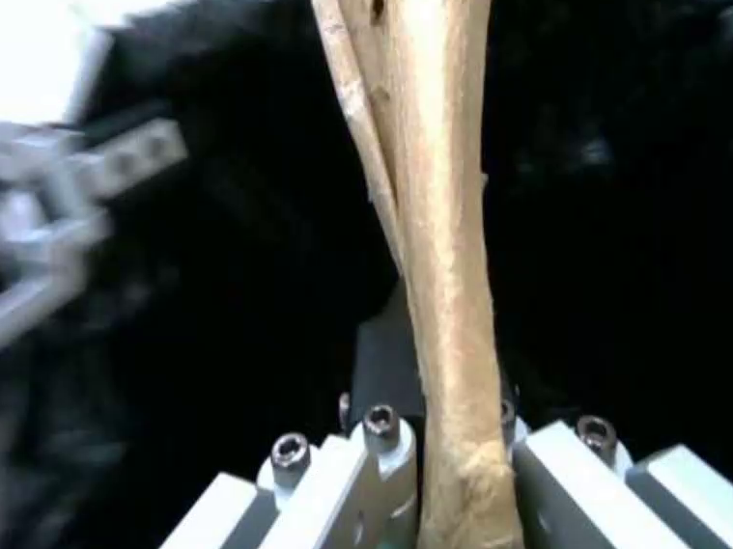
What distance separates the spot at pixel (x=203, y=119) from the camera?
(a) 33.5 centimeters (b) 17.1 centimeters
(b) 17.1 centimeters
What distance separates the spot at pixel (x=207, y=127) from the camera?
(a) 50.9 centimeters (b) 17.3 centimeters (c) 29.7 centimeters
(b) 17.3 centimeters
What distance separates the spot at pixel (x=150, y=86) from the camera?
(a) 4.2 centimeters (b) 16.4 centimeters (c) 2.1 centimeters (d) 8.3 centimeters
(b) 16.4 centimeters
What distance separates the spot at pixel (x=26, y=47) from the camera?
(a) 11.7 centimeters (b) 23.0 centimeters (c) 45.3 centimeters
(c) 45.3 centimeters
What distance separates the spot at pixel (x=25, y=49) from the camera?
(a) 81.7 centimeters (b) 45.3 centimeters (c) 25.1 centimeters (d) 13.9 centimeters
(b) 45.3 centimeters
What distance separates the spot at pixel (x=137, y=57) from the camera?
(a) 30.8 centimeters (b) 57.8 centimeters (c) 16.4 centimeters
(c) 16.4 centimeters
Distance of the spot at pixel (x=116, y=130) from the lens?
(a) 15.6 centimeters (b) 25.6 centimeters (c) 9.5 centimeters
(a) 15.6 centimeters
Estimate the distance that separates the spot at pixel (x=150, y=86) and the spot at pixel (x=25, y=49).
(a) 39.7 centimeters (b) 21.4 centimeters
(a) 39.7 centimeters
